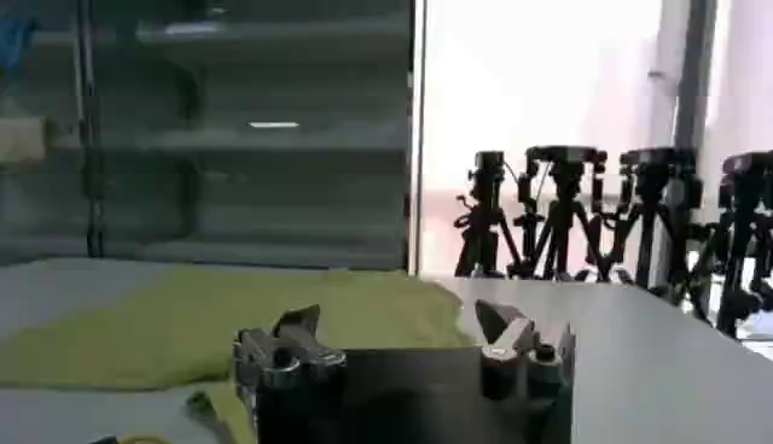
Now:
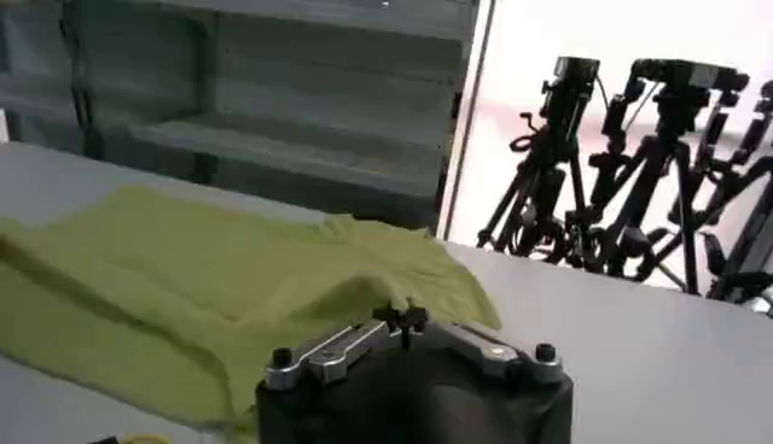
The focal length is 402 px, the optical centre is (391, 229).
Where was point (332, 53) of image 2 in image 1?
[300, 172]
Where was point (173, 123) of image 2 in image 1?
[167, 244]
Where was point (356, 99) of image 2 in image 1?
[324, 205]
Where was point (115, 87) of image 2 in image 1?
[121, 218]
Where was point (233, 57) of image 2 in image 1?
[215, 185]
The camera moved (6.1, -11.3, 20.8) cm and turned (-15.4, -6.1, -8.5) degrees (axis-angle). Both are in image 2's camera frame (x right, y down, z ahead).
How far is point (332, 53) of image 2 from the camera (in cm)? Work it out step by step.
Match in image 1: (300, 172)
Lens distortion: small
Without the rotation = (300, 172) rotated by (15.4, 6.1, 8.5) degrees = (357, 46)
Parallax in x = 357 - 332 = 25 px
Pixels from centre = 357 - 391 = -34 px
Depth = (focal length * move right - pixels from centre * move ahead) / parallax = (402 * 6.1 - (-34) * 20.8) / 25 = (2452.2 - (-707.2)) / 25 = 3159.4 / 25 = 126.4 cm
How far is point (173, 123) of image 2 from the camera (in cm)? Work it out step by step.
Match in image 1: (167, 244)
Lens distortion: small
Without the rotation = (167, 244) rotated by (15.4, 6.1, 8.5) degrees = (221, 106)
Parallax in x = 221 - 173 = 48 px
Pixels from centre = 221 - 391 = -170 px
Depth = (focal length * move right - pixels from centre * move ahead) / parallax = (402 * 6.1 - (-170) * 20.8) / 48 = (2452.2 - (-3536)) / 48 = 5988.2 / 48 = 124.8 cm
